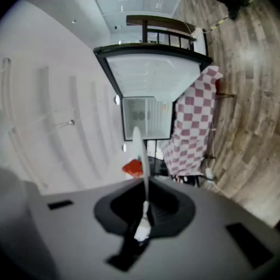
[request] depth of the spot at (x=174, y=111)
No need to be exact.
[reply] approx. 65 cm
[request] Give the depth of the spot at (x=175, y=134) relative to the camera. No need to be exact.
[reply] approx. 70 cm
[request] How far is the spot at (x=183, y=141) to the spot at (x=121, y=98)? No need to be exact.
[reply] approx. 62 cm
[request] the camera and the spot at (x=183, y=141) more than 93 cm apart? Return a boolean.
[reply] false
